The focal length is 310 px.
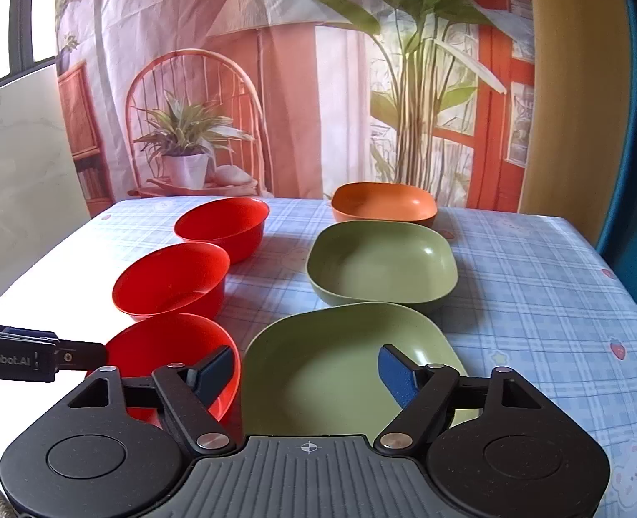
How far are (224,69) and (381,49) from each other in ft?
1.013

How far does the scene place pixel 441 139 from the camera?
1.641 feet

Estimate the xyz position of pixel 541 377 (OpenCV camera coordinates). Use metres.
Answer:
(0.192, 0.098, 0.202)

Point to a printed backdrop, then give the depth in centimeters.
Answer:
[278, 89], 53.3 centimeters

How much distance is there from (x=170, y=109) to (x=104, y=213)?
0.280 meters

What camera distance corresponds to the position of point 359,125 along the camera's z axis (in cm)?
53.9

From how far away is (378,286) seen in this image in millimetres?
319

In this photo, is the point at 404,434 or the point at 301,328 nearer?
the point at 404,434

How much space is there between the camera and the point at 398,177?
0.570m

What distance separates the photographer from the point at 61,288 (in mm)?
338

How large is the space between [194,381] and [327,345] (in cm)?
16.4

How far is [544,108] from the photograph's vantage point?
15.64 inches

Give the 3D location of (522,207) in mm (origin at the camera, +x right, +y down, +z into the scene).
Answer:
(387, -102, 494)

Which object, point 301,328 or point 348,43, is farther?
point 348,43

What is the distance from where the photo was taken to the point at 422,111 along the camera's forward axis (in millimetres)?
484

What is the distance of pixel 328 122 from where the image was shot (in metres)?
0.551

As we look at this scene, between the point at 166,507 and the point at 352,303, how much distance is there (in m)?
0.230

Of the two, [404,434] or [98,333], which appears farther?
[98,333]
